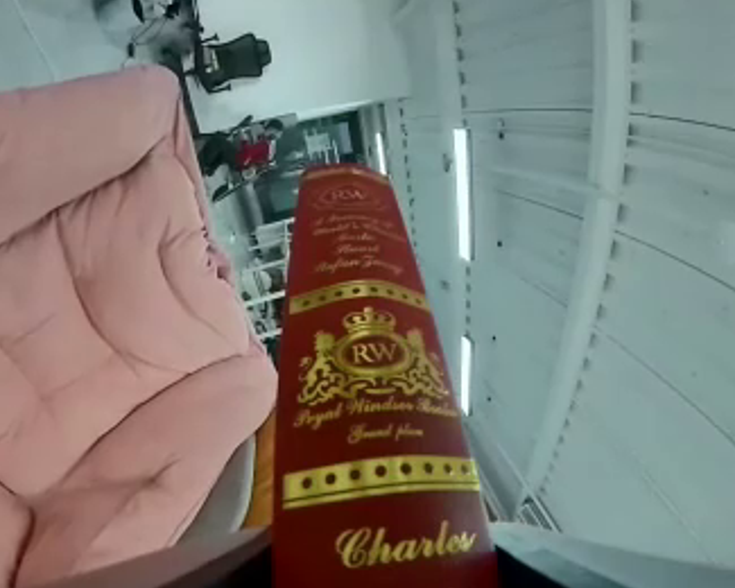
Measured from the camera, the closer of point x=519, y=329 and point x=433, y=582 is point x=433, y=582.
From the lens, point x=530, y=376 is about 3.309 m away.
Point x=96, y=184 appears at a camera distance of 0.415 m.
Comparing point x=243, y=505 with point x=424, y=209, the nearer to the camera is point x=243, y=505.
